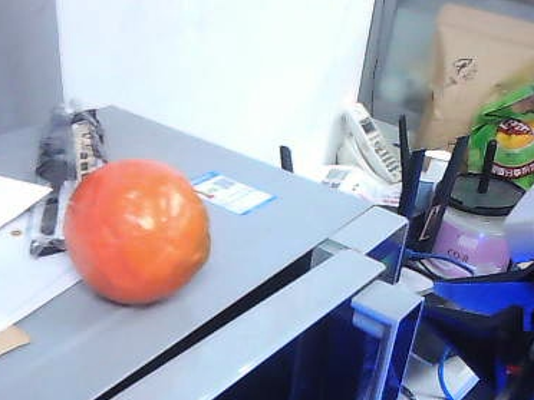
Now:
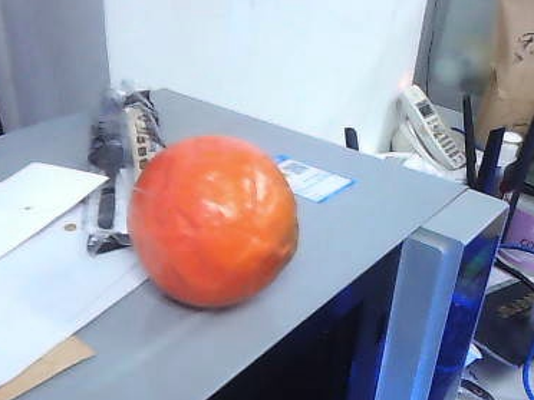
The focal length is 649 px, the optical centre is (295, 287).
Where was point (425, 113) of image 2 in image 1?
[368, 130]
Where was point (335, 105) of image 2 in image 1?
[281, 120]
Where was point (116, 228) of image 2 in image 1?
[57, 235]
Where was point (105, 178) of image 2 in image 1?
[50, 190]
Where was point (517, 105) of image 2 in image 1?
[450, 125]
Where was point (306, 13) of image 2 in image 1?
[252, 36]
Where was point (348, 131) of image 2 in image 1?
[282, 149]
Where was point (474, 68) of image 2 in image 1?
[417, 88]
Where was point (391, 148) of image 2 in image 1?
[336, 161]
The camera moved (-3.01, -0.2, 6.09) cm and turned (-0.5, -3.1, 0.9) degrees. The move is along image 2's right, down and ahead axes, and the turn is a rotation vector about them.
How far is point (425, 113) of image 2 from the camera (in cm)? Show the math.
Match in image 1: (368, 130)
Lens distortion: small
Corrected for the turn = (368, 130) rotated by (0.5, 3.1, -0.9) degrees = (401, 121)
Disparity in x = 401 - 425 = -24 px
Pixels from centre = 401 - 295 = 106 px
Depth = (focal length * move right - pixels from centre * move ahead) / disparity = (649 * (-3.01) - 106 * 6.09) / (-24) = (-1953.49 - 645.54) / (-24) = -2599.03 / (-24) = 108.3 cm
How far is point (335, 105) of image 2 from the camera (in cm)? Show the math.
Match in image 1: (281, 120)
Lens distortion: small
Corrected for the turn = (281, 120) rotated by (0.5, 3.1, -0.9) degrees = (313, 114)
Disparity in x = 313 - 335 = -22 px
Pixels from centre = 313 - 295 = 18 px
Depth = (focal length * move right - pixels from centre * move ahead) / disparity = (649 * (-3.01) - 18 * 6.09) / (-22) = (-1953.49 - 109.62) / (-22) = -2063.11 / (-22) = 93.8 cm
